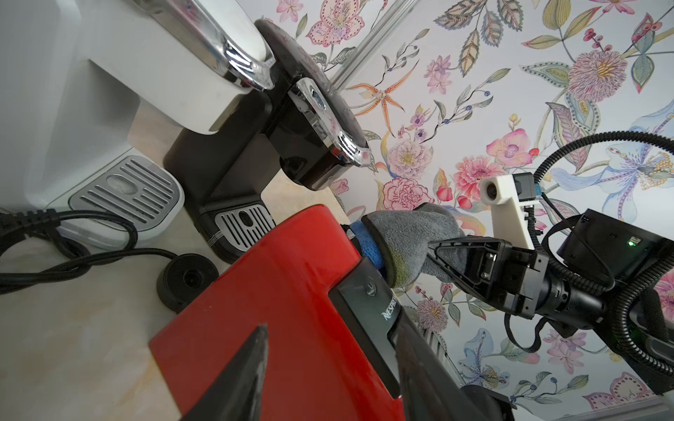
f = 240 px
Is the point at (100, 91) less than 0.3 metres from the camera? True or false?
true
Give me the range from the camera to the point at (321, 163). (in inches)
11.0 inches
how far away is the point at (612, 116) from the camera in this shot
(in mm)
495 millimetres
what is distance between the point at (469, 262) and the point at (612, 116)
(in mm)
544 millimetres
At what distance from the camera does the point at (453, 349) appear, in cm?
66.3 centimetres
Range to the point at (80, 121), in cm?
19.0 centimetres
